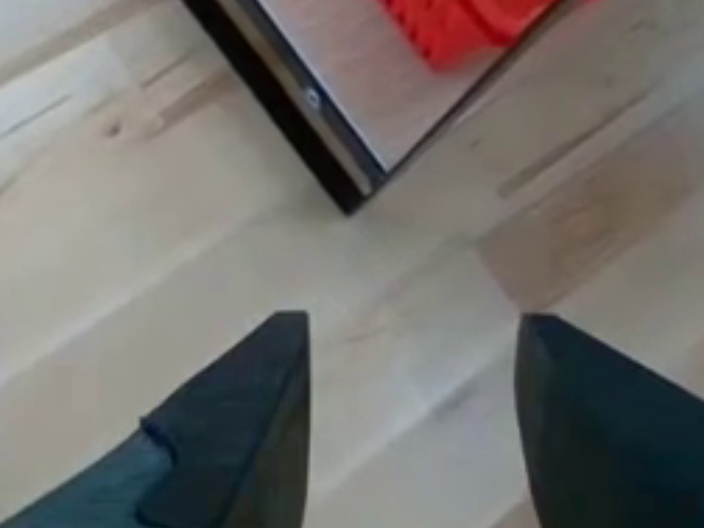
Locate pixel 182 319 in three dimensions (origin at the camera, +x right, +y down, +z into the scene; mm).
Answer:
(-58, 19, 311)

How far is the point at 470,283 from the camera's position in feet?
1.112

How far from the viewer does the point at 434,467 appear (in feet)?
1.052

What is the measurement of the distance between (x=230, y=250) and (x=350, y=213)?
1.80 inches

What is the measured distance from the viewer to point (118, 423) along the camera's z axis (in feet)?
0.981

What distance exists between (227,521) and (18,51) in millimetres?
294

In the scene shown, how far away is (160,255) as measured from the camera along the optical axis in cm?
31.4

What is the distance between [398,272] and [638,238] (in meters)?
0.101

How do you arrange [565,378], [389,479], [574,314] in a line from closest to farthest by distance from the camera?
[565,378] → [389,479] → [574,314]

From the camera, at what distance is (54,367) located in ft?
0.977

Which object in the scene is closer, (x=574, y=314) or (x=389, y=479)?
(x=389, y=479)

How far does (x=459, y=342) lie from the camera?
333 mm

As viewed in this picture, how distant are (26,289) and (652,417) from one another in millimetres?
260

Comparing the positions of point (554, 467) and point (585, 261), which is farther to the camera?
point (585, 261)

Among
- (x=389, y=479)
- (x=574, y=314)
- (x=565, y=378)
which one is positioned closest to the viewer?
(x=565, y=378)

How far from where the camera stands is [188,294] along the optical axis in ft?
1.029

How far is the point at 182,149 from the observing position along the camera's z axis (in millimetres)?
324

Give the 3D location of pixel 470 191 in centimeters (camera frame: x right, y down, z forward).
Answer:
(4.5, -2.8, 34.7)

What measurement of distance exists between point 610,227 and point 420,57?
11.4 centimetres

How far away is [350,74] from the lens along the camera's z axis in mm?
293

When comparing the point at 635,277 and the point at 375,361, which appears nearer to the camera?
the point at 375,361

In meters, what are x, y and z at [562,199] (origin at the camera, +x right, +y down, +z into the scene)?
(0.083, -0.026, 0.356)

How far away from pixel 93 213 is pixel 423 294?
12.1cm
